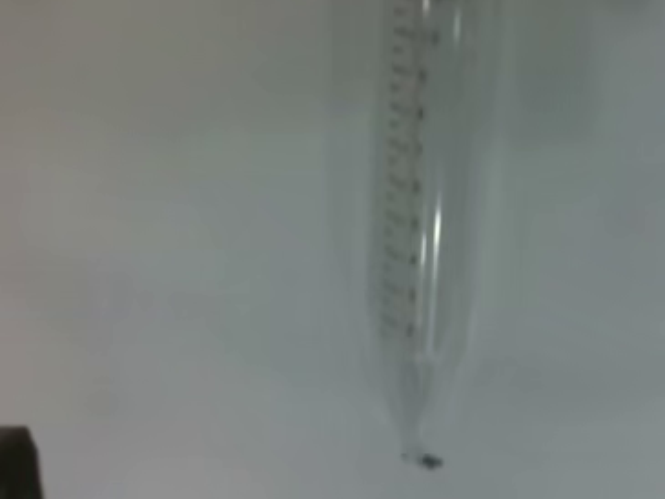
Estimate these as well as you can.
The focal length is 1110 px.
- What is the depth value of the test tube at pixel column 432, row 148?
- Its depth is about 7.9 in.
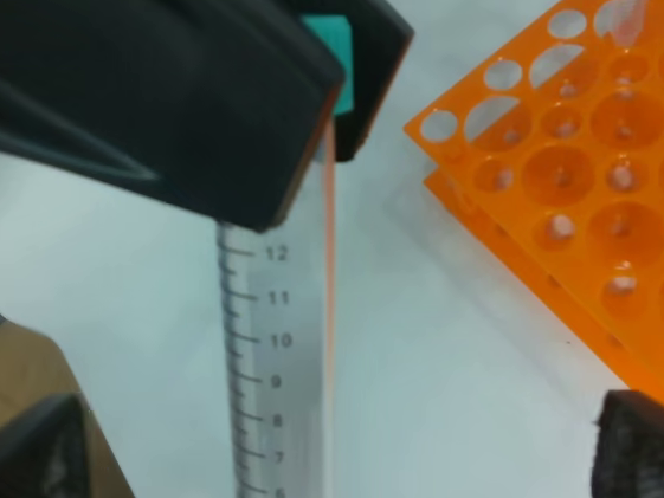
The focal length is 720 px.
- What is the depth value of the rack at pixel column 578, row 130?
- Its depth is about 11.9 in.
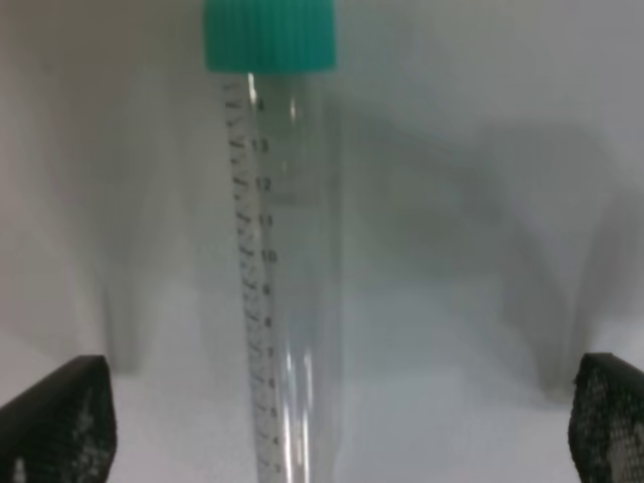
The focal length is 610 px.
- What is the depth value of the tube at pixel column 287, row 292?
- Its depth is about 4.9 in.
